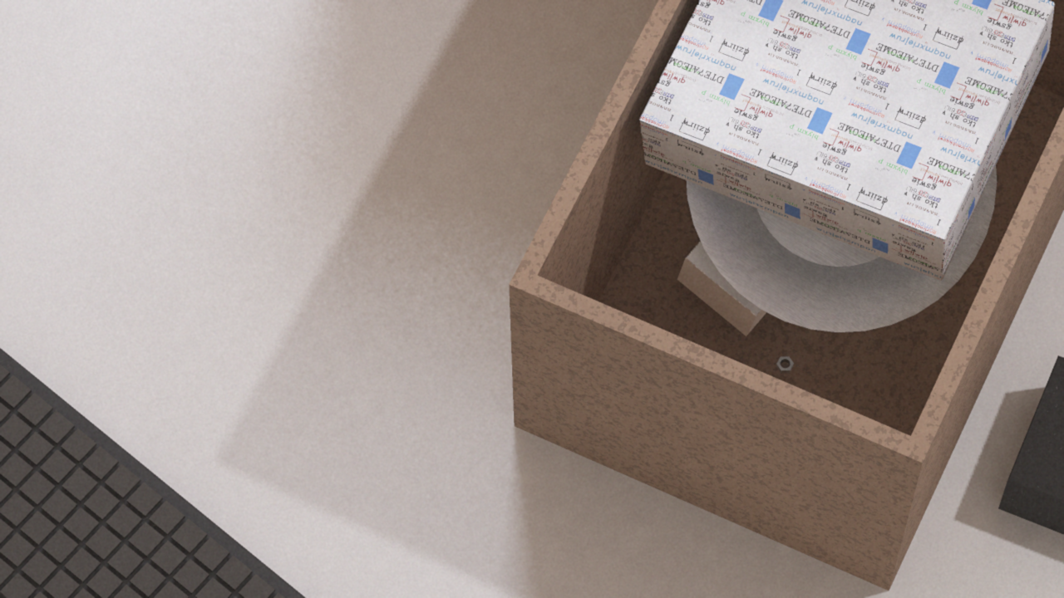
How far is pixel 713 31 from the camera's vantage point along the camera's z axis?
2063 mm

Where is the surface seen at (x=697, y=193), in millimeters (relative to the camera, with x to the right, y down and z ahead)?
(102, -65, 2120)

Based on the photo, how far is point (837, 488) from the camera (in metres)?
2.04

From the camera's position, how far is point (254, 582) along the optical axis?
2.14 meters

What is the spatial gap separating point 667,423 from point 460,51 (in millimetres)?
361

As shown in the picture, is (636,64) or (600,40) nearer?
(636,64)

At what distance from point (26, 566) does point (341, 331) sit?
255 millimetres

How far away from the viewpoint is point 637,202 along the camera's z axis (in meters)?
2.21

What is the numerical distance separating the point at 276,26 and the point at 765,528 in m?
0.49

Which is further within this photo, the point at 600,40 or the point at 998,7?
the point at 600,40

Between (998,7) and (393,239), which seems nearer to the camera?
(998,7)

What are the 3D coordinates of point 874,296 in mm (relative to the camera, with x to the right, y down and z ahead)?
(211, -2, 2124)

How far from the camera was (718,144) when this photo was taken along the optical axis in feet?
6.67

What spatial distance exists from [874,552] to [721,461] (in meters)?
0.11

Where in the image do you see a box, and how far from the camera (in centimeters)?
(850, 112), 203.5 centimeters

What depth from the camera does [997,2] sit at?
2.06 meters

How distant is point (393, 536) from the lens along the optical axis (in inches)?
85.26

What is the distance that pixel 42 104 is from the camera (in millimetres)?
2293
